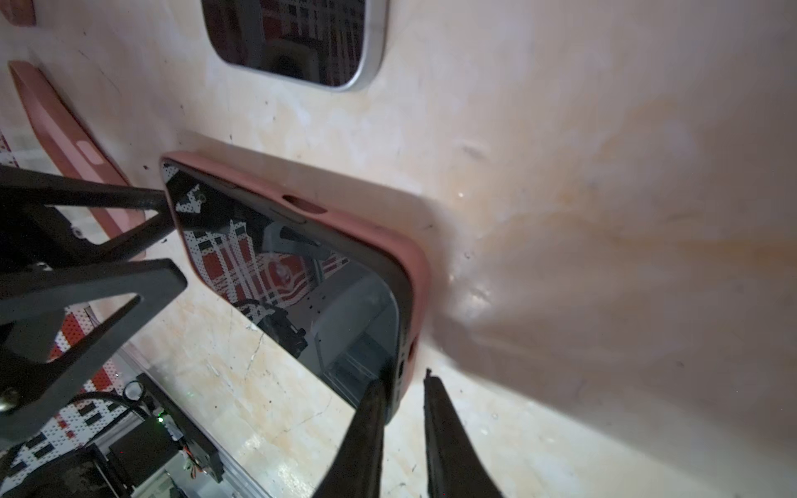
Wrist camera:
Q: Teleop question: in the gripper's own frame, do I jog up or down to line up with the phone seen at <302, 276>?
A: up
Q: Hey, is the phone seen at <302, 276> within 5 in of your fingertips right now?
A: yes
